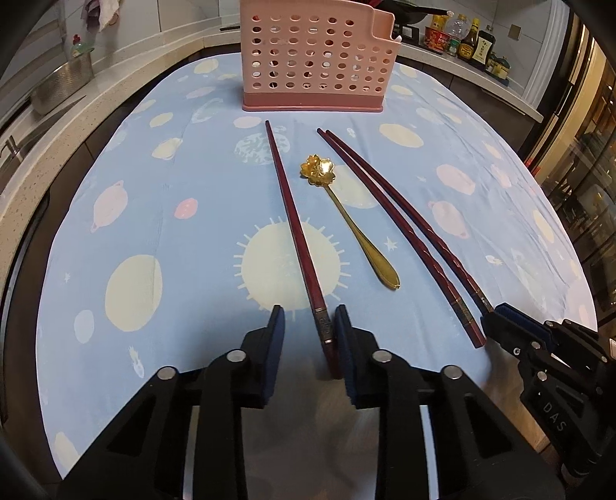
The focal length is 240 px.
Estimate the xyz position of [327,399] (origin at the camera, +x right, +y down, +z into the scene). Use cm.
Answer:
(0.9, 7.7, 10.4)

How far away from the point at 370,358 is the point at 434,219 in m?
0.140

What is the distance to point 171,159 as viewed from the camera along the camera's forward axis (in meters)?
0.186

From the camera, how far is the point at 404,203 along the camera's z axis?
0.175 meters

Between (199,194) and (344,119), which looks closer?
(199,194)

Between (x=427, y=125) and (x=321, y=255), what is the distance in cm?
26.2

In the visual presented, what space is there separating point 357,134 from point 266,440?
267 mm

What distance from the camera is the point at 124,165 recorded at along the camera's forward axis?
181 millimetres

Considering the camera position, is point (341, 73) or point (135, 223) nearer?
point (135, 223)

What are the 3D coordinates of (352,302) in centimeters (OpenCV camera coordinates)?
(2.5, 3.1, 13.4)

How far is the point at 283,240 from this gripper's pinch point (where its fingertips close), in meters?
0.049

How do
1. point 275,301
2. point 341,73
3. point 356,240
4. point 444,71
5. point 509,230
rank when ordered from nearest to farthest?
point 275,301, point 356,240, point 509,230, point 341,73, point 444,71

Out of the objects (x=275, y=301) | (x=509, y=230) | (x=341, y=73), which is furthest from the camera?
(x=341, y=73)

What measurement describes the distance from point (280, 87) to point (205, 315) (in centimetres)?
24.4

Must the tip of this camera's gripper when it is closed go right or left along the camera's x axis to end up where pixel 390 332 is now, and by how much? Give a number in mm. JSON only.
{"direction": "right", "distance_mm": 47}

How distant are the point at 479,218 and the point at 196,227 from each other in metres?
0.242

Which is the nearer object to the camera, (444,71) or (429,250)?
(429,250)

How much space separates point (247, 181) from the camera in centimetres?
17.6

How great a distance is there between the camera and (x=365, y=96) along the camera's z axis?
24.8 cm

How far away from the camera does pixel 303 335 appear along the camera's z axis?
0.400ft

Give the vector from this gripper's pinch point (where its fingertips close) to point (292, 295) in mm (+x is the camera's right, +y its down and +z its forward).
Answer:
(-9, -9, 3)

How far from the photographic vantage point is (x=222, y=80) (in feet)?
0.967

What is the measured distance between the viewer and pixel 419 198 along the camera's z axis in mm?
184

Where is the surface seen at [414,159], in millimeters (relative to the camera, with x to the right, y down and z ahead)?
(109, -94, 214)

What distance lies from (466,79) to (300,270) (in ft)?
2.816

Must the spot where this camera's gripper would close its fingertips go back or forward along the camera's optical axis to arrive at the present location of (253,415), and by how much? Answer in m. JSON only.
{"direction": "back", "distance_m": 0.034}

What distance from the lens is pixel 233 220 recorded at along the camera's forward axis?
0.156 metres
